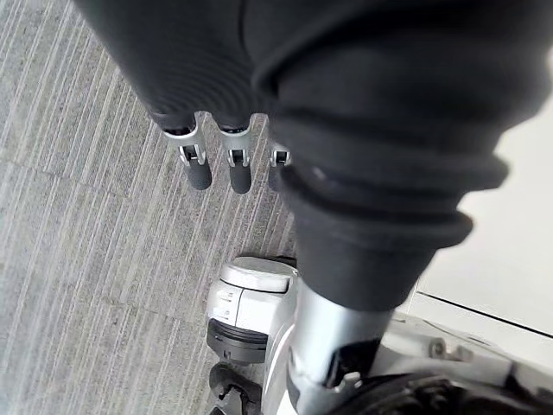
The surface at <39, 130> appears at a camera distance of 57.0 cm.
From the look of it, the floor @ <68, 215> is 58.2 cm from the camera.
Checking the surface at <144, 34> against the surface at <39, 387>, the farther from the camera turns out to be the surface at <39, 387>.
Along the camera's viewing axis, the surface at <271, 221> is 61.3 cm out.
Of the surface at <323, 129> and the surface at <530, 176>, nearest the camera position is the surface at <323, 129>.
The vector from the surface at <39, 387> to the floor @ <68, 215> has a length of 41.8 cm.
The surface at <390, 335> has a depth from the camera of 13.6 cm.
